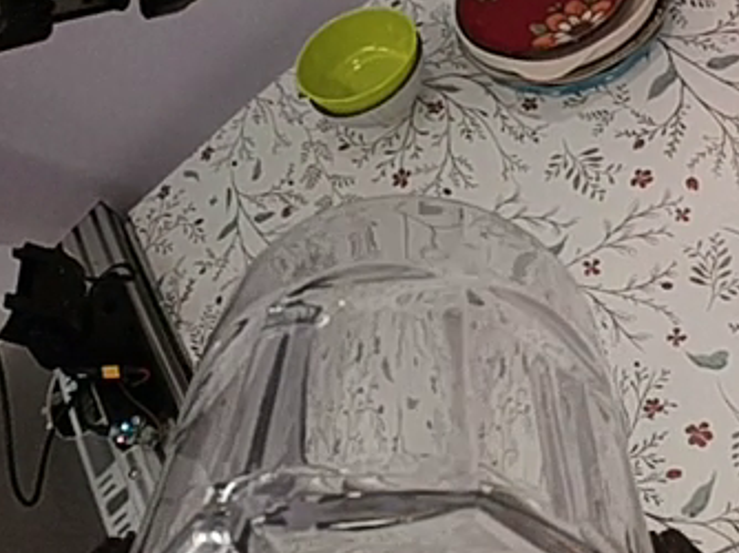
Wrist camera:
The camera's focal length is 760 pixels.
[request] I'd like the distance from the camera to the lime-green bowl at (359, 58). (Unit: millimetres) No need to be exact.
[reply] 683
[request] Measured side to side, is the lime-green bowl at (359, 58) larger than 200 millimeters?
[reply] No.
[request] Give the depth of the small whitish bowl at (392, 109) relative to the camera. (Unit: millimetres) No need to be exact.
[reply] 639
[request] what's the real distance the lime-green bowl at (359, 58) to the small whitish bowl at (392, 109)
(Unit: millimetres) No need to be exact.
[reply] 74
